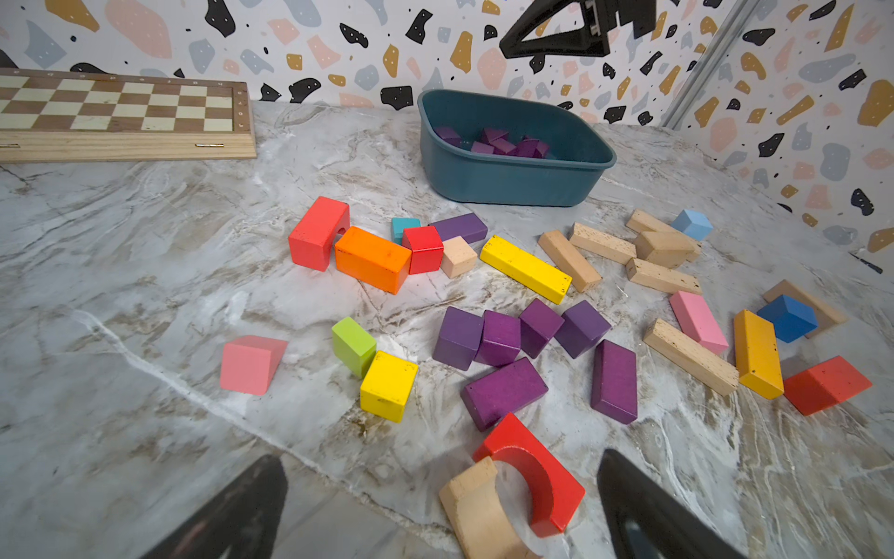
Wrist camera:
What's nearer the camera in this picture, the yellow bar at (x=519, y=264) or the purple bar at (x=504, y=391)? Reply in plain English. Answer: Between the yellow bar at (x=519, y=264) and the purple bar at (x=504, y=391), the one that comes first in depth is the purple bar.
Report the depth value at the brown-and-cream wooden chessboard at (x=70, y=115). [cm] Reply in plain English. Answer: The camera is separated from the brown-and-cream wooden chessboard at (x=70, y=115) by 29.4 centimetres.
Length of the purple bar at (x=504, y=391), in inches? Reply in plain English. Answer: In real life, the purple bar at (x=504, y=391) is about 2.4 inches long.
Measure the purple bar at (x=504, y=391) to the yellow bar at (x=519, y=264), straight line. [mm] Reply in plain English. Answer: The distance of the purple bar at (x=504, y=391) from the yellow bar at (x=519, y=264) is about 131 millimetres.
